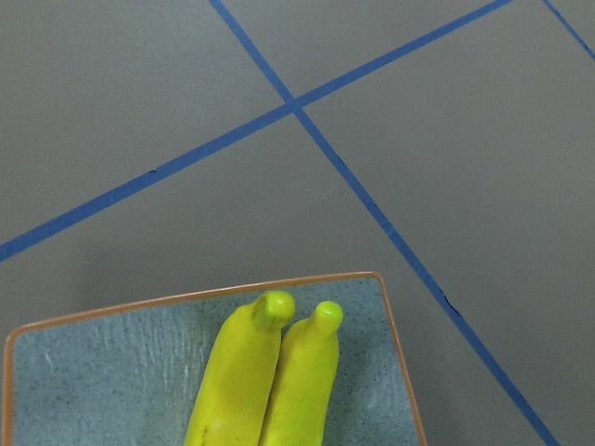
- From where this photo was taken, how far away is the surface at x=560, y=177? Answer in a sentence.
- The distance from the camera to the surface at x=560, y=177 is 44.6 centimetres.
- If you stretched a string from the surface at x=309, y=243 straight to the surface at x=494, y=66, how long would it be? Answer in a sentence.
- As the crow flies, the surface at x=309, y=243 to the surface at x=494, y=66 is 30.9 centimetres.
- ok so the surface at x=291, y=199 and the surface at x=494, y=66, which one is further away from the camera in this shot
Answer in a sentence.
- As for the surface at x=291, y=199 and the surface at x=494, y=66, the farther away is the surface at x=494, y=66.
- Camera distance of the surface at x=105, y=115? Answer in a sentence.
- The surface at x=105, y=115 sits 32.3 centimetres from the camera.
- does the camera sit more than 70 centimetres from the surface at x=22, y=184
Reply YES or NO.
- NO
- How far away from the viewer does the surface at x=531, y=426 sit? Answer in a sentence.
- The surface at x=531, y=426 is at a depth of 34.4 centimetres.
